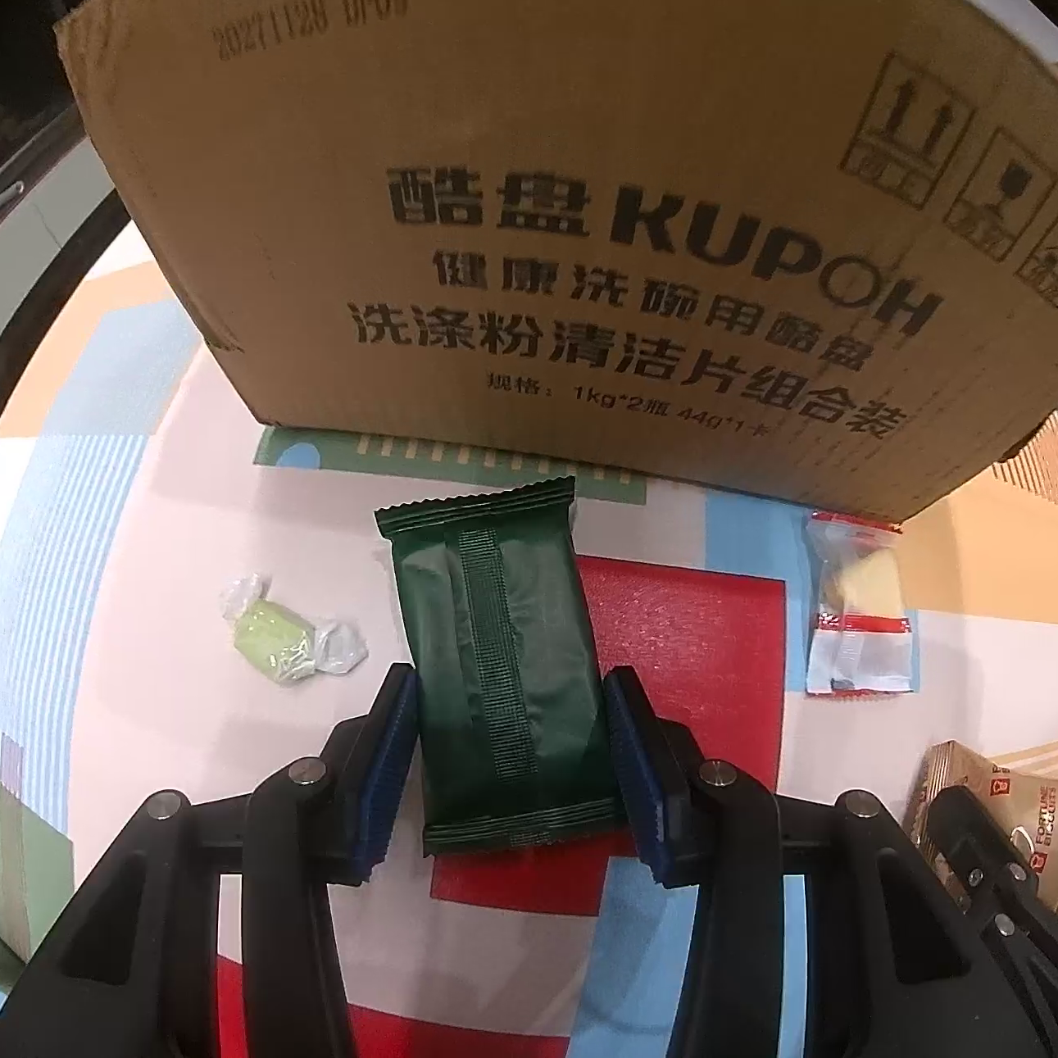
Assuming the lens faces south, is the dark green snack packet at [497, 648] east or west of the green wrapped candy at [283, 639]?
west

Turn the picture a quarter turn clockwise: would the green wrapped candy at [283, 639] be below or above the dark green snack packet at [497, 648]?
above

